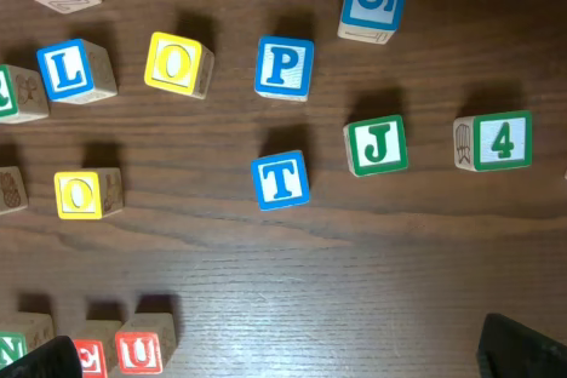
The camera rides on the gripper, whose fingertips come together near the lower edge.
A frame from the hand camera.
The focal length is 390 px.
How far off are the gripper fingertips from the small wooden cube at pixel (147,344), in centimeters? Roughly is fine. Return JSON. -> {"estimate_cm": 19}
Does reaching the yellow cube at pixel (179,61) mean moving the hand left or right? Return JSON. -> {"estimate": "left"}
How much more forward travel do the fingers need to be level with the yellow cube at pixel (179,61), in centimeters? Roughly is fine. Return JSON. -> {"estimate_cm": 17}
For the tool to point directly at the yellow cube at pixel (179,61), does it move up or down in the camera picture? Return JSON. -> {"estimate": "up"}
